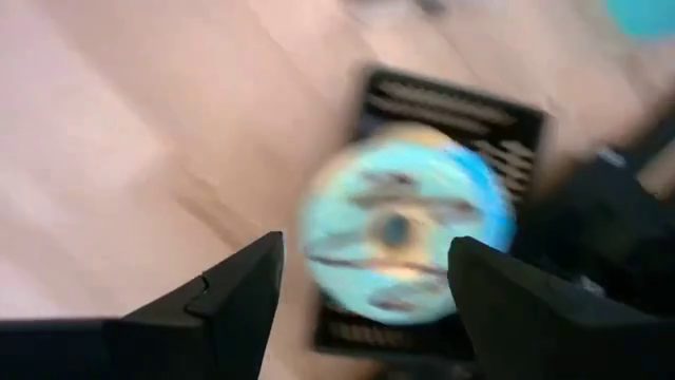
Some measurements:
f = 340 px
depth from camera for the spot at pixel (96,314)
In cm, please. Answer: approx. 22 cm
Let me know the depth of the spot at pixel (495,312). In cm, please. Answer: approx. 8 cm
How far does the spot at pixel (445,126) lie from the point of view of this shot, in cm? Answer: approx. 20 cm
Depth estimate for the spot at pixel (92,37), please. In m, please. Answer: approx. 0.20 m
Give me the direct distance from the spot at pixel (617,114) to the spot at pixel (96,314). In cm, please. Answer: approx. 39 cm
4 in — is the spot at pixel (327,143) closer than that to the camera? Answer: no
